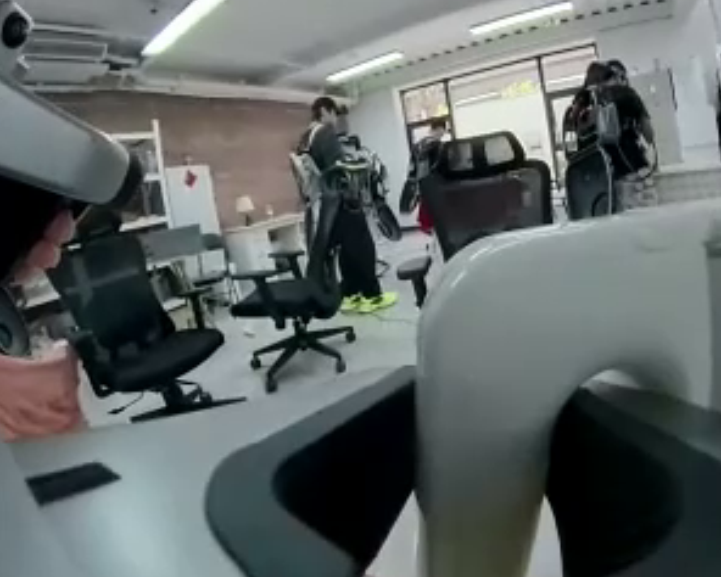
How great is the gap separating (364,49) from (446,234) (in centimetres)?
365.1

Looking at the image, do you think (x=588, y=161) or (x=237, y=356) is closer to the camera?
(x=588, y=161)

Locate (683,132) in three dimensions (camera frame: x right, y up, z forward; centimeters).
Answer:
(350.4, 160.2, 277.0)

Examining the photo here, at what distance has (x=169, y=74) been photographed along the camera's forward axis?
388.7 centimetres

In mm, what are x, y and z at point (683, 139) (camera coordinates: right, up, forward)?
(3511, 1519, 2798)

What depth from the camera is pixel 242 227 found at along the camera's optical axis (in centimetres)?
447.6

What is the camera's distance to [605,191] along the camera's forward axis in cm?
136.7

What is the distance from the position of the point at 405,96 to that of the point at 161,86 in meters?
2.969

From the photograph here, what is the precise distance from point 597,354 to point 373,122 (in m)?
5.187

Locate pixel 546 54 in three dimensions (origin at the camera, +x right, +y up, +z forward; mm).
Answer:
(2162, 2844, 3493)

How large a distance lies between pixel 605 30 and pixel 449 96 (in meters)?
2.235

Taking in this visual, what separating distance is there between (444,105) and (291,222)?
2521 mm

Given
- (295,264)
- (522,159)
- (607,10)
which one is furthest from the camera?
(607,10)

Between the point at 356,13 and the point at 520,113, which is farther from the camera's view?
the point at 520,113

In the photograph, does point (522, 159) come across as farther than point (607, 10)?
No

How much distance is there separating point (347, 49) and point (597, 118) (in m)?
3.480

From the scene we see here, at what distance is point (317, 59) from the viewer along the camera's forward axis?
4.071m

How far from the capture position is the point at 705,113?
8.310 ft

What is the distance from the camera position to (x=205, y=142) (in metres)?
4.393

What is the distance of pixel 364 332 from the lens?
2.556 meters

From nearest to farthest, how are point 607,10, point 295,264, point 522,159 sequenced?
point 522,159, point 295,264, point 607,10

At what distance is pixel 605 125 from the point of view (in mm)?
1252

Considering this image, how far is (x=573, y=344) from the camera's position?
0.061m
